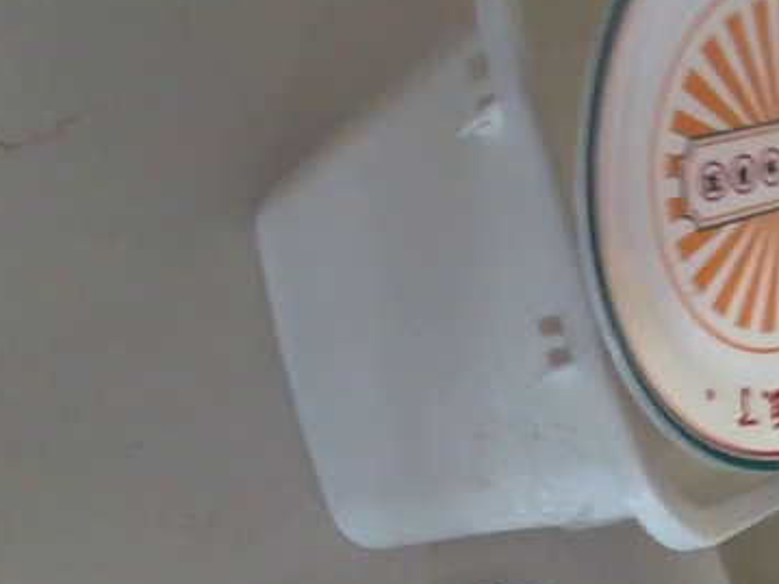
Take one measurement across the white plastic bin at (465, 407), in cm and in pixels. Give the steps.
Physical size ≈ 20.0 cm
Edge pixels: (377, 100), (662, 544)
Size in pixels = √((662 - 377)² + (544 - 100)²) = 528 px
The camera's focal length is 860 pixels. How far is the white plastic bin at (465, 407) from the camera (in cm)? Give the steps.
Distance from the camera = focal length × physical size / size in pixels = 860 × 20.0 / 528 = 32.6 cm
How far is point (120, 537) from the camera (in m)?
0.320
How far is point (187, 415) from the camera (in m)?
0.355
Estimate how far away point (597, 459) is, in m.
0.285
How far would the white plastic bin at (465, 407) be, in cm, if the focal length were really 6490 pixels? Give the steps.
Distance from the camera = focal length × physical size / size in pixels = 6490 × 20.0 / 528 = 245.8 cm
